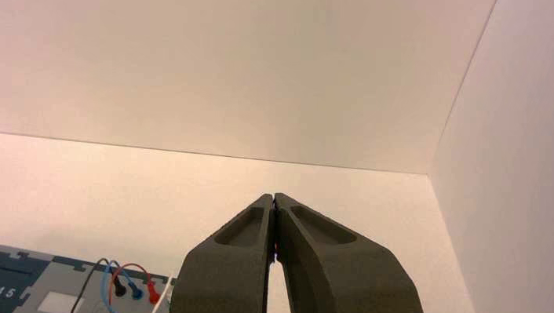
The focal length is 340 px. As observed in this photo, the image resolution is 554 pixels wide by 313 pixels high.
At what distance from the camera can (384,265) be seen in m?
0.079

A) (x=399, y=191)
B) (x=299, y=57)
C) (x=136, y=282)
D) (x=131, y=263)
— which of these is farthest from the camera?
(x=399, y=191)

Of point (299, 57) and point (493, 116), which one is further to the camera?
point (299, 57)

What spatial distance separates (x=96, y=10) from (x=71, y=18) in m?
0.060

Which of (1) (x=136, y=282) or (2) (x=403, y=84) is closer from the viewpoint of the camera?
(1) (x=136, y=282)

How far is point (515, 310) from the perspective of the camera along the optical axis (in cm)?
45.8

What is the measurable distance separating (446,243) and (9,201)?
32.34 inches

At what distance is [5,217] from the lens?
586 mm

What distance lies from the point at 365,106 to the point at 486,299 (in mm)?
363

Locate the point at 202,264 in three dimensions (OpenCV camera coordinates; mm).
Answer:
(-18, 25, 77)

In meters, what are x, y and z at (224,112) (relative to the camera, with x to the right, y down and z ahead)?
(-0.109, -0.092, 0.687)

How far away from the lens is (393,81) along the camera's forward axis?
61.6 centimetres

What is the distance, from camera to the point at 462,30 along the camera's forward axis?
0.554 m

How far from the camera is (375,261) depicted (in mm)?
80

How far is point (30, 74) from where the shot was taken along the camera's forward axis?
67.3cm

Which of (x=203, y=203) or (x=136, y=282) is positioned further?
(x=203, y=203)

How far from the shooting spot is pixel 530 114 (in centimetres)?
45.4

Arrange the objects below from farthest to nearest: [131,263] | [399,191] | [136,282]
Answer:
1. [399,191]
2. [131,263]
3. [136,282]

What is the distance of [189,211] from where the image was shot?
623 mm

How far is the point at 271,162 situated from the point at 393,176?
10.37 inches

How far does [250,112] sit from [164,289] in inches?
14.97

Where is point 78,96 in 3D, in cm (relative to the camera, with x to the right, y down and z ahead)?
(-43.4, -13.1, 69.7)

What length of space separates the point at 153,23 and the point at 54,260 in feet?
1.380
